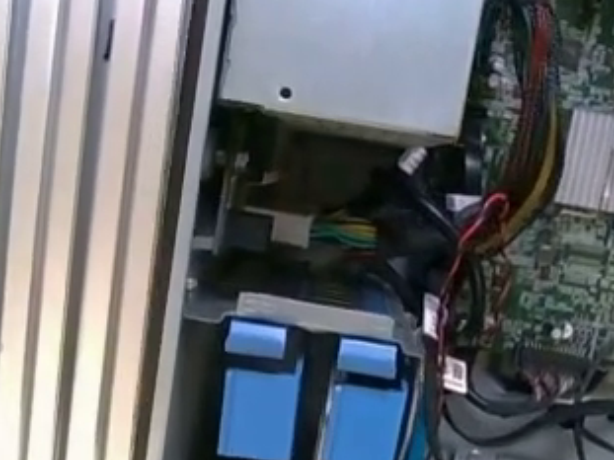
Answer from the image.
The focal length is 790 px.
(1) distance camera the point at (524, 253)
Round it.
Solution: Maybe 14 inches.
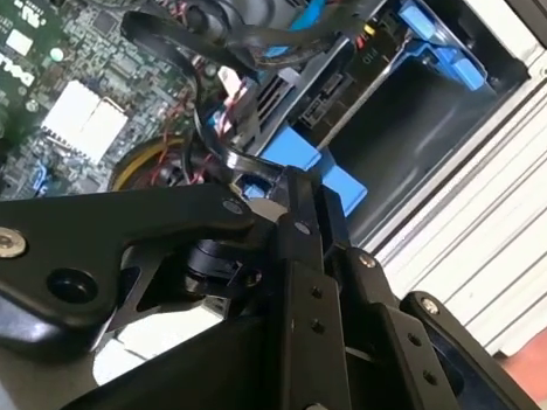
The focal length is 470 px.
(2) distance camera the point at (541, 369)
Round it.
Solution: Maybe 23 inches.
